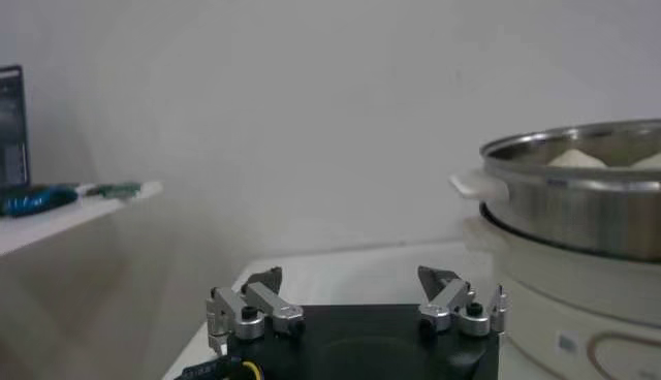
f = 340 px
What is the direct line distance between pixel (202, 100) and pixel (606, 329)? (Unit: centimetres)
That's roughly 70.2 centimeters.

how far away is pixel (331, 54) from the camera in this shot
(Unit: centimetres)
Close to 63.2 centimeters.

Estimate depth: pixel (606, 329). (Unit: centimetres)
Approximately 28.1 centimeters.

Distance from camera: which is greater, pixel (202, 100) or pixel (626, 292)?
Pixel (202, 100) lies farther out.

